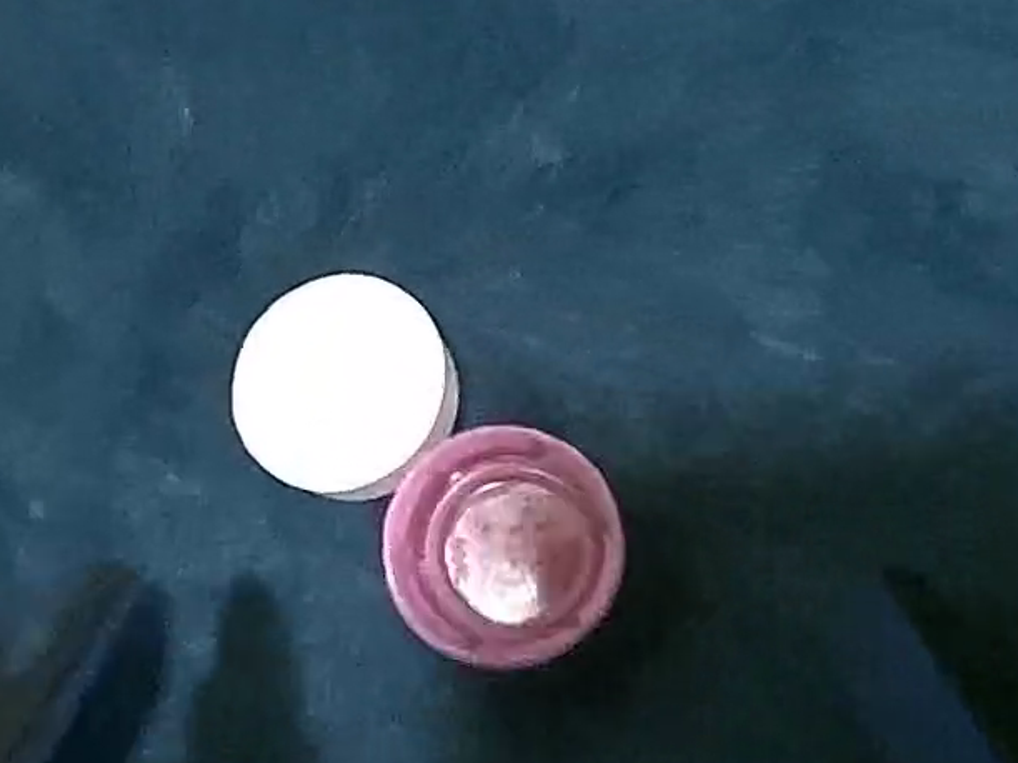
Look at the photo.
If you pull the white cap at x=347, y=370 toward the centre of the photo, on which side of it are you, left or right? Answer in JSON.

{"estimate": "right"}

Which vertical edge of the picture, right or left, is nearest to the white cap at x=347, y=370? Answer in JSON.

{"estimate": "left"}

